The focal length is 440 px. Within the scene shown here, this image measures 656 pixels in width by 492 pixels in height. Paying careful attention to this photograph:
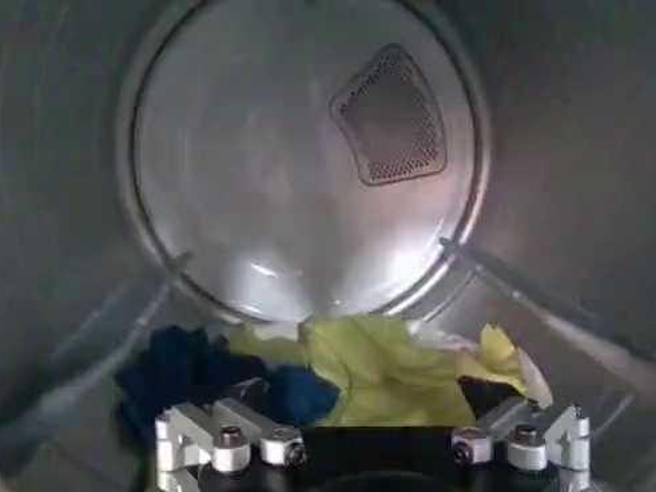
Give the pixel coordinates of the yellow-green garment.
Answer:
(377, 372)

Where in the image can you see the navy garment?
(197, 379)

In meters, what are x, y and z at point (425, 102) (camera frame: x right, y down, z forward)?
(0.157, -0.230, 0.706)

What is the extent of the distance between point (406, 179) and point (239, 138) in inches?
11.16

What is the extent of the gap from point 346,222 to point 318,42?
0.941 feet

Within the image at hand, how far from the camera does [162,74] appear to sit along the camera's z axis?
649 millimetres

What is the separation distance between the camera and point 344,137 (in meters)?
0.73

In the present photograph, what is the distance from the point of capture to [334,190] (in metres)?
0.75

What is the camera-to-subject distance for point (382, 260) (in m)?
0.77

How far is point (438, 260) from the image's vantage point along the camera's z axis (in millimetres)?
743

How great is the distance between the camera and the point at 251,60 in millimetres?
672

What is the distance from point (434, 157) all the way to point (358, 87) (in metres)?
0.17

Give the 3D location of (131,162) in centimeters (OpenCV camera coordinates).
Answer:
(-29.4, -12.5, 66.8)

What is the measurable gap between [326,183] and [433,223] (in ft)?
0.64

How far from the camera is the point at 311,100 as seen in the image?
0.71m

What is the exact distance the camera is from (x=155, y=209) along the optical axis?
69.5 cm
